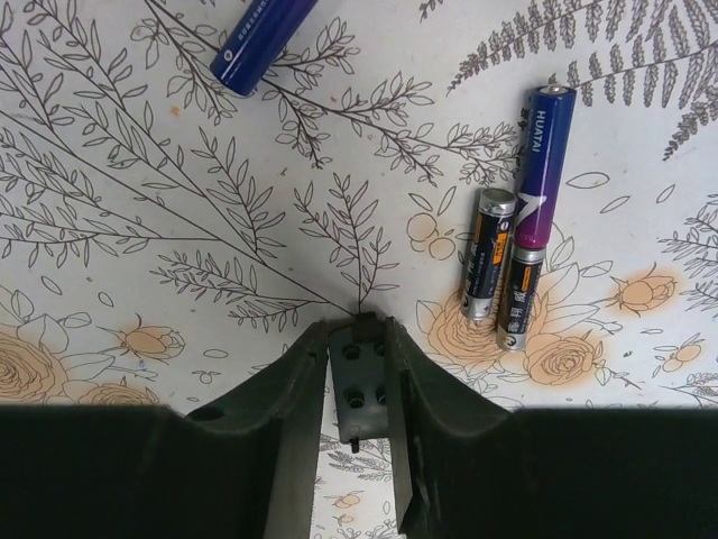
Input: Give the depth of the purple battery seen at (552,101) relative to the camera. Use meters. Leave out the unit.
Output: 0.103
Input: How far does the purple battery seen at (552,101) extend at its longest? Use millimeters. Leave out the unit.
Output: 43
